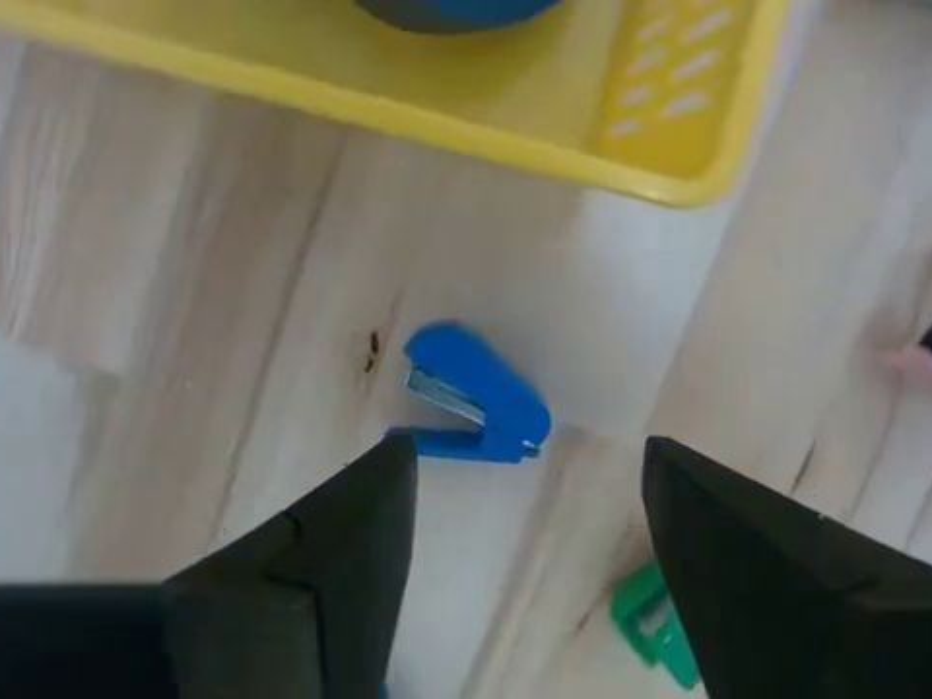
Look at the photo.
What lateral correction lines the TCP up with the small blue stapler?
Left 1.0 cm
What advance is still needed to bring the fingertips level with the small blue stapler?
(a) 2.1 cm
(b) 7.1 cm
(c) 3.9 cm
c
